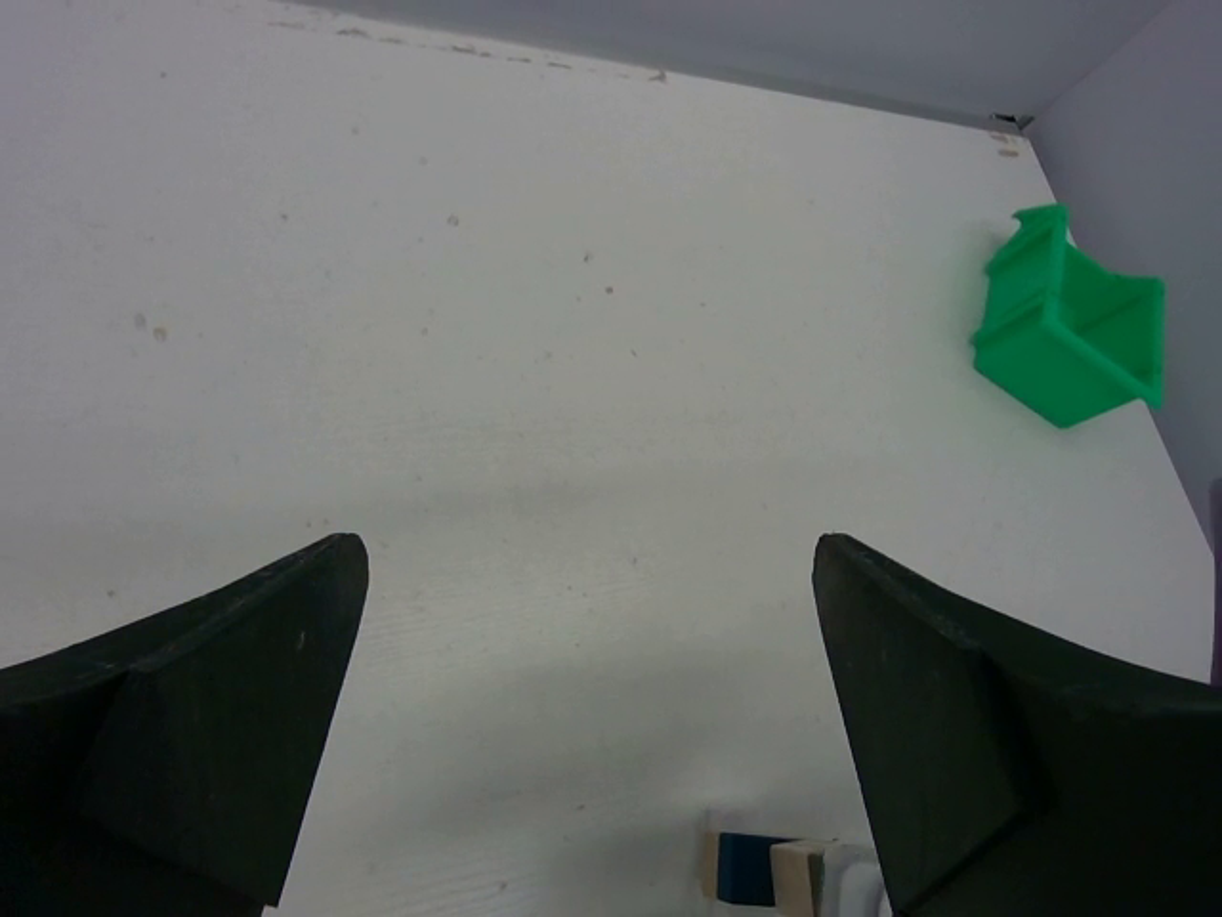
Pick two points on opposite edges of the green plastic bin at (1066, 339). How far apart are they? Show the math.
Actual size ≈ 17.7 cm
Opposite edges: (989, 266), (1161, 390)
Size in pixels = √((1161 − 989)² + (390 − 266)²) = 212 px
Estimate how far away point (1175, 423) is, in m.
0.71
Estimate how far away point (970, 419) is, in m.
0.60
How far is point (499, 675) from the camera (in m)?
0.38
